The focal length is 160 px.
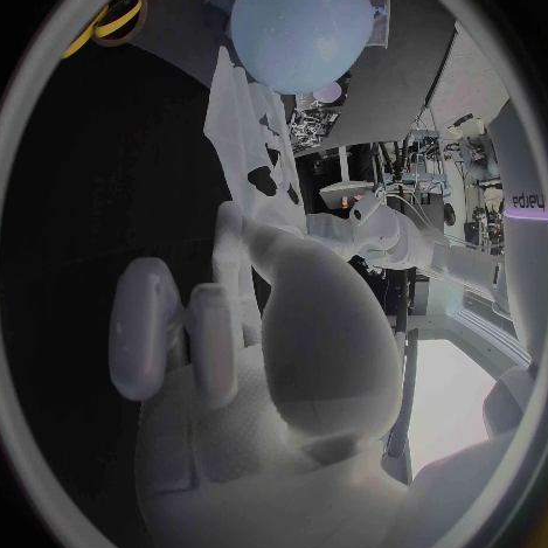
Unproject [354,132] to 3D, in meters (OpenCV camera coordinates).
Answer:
(0.329, -0.458, 0.492)

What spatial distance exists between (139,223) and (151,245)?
0.071 metres

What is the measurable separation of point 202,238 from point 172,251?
0.480ft

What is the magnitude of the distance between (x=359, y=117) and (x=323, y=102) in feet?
0.535

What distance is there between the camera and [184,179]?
1.656ft

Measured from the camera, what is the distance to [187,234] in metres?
0.542

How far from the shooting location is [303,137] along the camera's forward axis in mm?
531

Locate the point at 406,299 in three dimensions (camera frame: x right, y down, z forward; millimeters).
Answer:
(562, 88, 530)

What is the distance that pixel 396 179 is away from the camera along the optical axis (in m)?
0.597

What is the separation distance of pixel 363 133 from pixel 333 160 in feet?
6.857

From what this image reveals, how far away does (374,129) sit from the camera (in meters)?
0.445

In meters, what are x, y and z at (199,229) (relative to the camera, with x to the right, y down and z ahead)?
(-0.304, -0.145, 0.589)

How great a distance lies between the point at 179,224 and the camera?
507mm

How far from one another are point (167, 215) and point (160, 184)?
94 millimetres

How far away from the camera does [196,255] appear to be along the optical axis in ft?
1.920

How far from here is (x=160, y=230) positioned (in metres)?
0.443

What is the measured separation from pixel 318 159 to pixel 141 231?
2.648 meters

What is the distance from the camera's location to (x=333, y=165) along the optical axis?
2.261 metres
